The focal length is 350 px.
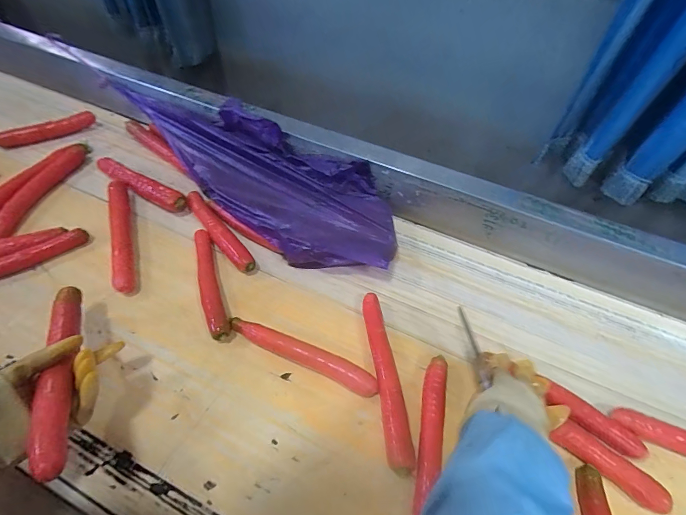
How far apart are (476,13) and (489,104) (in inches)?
14.61

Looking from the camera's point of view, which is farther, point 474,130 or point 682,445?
point 474,130

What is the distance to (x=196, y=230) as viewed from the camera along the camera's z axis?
0.713 m

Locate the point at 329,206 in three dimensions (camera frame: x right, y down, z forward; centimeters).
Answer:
(-2.7, -10.4, 71.9)

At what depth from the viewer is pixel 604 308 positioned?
659 mm

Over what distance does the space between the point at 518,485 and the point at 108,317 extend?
635mm

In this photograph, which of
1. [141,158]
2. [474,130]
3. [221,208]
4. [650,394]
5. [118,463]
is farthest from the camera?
[474,130]

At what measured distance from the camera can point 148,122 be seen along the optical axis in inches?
35.55

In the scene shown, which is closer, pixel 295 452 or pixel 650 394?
pixel 295 452

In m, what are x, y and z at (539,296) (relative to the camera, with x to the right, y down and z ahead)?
(0.374, 0.073, 0.669)

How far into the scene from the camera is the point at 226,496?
444mm

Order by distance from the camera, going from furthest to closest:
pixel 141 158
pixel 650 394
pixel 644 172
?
pixel 644 172 → pixel 141 158 → pixel 650 394

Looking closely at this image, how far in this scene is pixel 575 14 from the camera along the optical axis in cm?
115.7

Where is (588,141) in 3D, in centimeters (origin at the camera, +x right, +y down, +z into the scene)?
(85.9, -40.4, 123.1)

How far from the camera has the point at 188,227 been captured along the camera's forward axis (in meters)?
0.726

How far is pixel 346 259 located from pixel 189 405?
1.111 feet

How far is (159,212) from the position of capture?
29.80 inches

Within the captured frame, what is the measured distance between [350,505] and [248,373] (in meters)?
0.229

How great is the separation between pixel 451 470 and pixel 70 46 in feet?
4.200

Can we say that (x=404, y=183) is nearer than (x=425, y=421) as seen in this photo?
No

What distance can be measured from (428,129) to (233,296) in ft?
4.739

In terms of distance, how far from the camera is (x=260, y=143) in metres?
0.777

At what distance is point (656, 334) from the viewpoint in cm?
63.2
